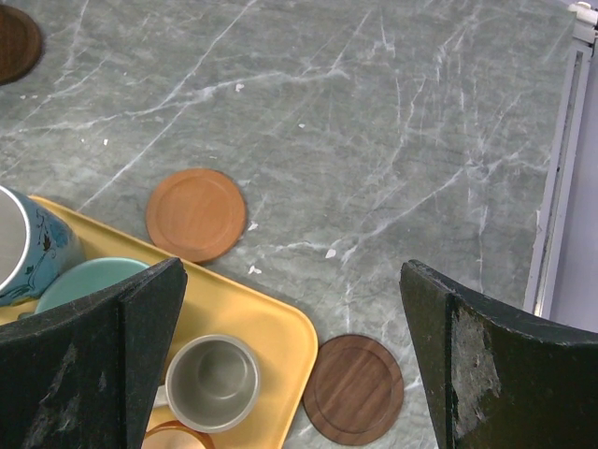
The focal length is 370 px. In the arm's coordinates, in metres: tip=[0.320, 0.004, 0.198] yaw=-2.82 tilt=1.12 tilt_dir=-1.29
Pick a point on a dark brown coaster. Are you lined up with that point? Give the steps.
Dark brown coaster: at (20, 32)
Where the gripper would land if lowered straight down: (284, 290)
Offset right in the image ≈ -0.268 m
Offset up in the image ≈ 0.250 m
Image right, in the arm's axes = (cos(yaw), sin(yaw)) = (cos(-2.82), sin(-2.82)) = (-0.949, -0.316)
Image up, in the arm's axes = (-sin(yaw), cos(yaw)) = (0.316, -0.949)
Move = offset right × image right + offset up × image up = -0.268 × (-0.949, -0.316) + 0.250 × (0.316, -0.949) = (0.333, -0.153) m
New position = tip + move = (0.320, 0.004) + (0.333, -0.153) = (0.653, -0.149) m
Distance to move = √(0.333² + (-0.153)²) = 0.366 m
Lined up (within 0.02 m)? 0.366 ≥ 0.02, so no
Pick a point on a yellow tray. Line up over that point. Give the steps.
Yellow tray: at (219, 306)
Where the gripper would land if lowered straight down: (284, 290)
Offset right in the image ≈ -0.058 m
Offset up in the image ≈ -0.015 m
Image right, in the arm's axes = (cos(yaw), sin(yaw)) = (cos(-2.82), sin(-2.82)) = (-0.949, -0.316)
Image up, in the arm's axes = (-sin(yaw), cos(yaw)) = (0.316, -0.949)
Move = offset right × image right + offset up × image up = -0.058 × (-0.949, -0.316) + (-0.015) × (0.316, -0.949) = (0.050, 0.033) m
New position = tip + move = (0.320, 0.004) + (0.050, 0.033) = (0.370, 0.037) m
Distance to move = √(0.050² + 0.033²) = 0.060 m
Lined up already (within 0.02 m)? 0.060 ≥ 0.02, so no
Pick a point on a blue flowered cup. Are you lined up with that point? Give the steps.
Blue flowered cup: at (40, 247)
Where the gripper would land if lowered straight down: (284, 290)
Offset right in the image ≈ -0.160 m
Offset up in the image ≈ 0.021 m
Image right, in the arm's axes = (cos(yaw), sin(yaw)) = (cos(-2.82), sin(-2.82)) = (-0.949, -0.316)
Image up, in the arm's axes = (-sin(yaw), cos(yaw)) = (0.316, -0.949)
Move = offset right × image right + offset up × image up = -0.160 × (-0.949, -0.316) + 0.021 × (0.316, -0.949) = (0.158, 0.031) m
New position = tip + move = (0.320, 0.004) + (0.158, 0.031) = (0.478, 0.035) m
Distance to move = √(0.158² + 0.031²) = 0.161 m
Lined up (within 0.02 m)? 0.161 ≥ 0.02, so no
